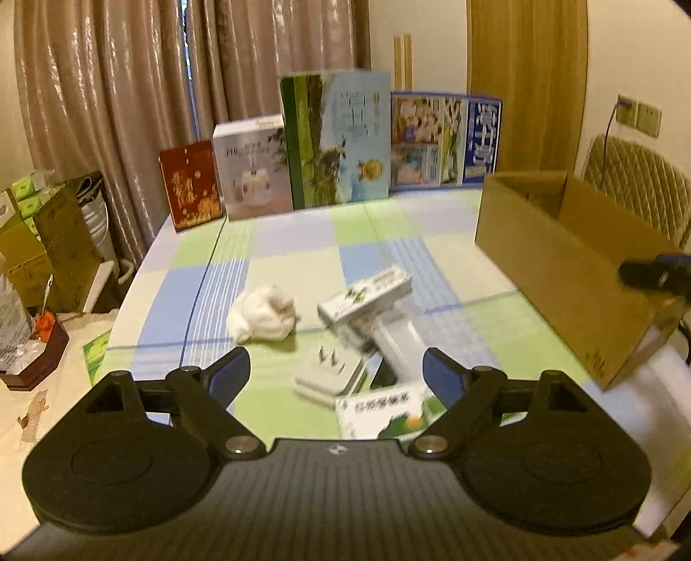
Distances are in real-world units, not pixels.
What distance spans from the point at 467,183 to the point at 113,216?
1.555m

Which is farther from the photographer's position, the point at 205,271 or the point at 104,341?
the point at 104,341

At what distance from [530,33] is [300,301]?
911 millimetres

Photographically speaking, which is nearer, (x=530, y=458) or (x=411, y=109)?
(x=530, y=458)

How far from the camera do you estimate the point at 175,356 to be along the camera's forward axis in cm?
35.5

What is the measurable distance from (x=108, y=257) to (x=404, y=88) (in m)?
1.470

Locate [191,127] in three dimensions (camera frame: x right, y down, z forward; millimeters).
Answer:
(-657, -661, 1242)

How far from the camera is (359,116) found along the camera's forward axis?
0.549m

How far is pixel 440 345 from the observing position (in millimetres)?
359

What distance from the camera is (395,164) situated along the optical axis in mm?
663

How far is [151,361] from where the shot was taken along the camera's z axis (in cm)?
34.6

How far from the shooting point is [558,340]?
1.115 feet

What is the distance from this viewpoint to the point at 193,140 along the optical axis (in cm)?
128.6

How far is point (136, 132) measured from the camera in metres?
1.190

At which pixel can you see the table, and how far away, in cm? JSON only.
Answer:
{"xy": [293, 246], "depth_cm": 53.9}

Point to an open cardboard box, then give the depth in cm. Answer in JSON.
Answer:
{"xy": [569, 276], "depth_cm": 30.9}

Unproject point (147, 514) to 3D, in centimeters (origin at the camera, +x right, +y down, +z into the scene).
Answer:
(-3.2, 4.0, 3.5)

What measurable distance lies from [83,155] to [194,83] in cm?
69.5

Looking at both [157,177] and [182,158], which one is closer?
[182,158]

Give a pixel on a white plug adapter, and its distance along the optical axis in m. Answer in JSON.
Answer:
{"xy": [329, 377], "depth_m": 0.299}
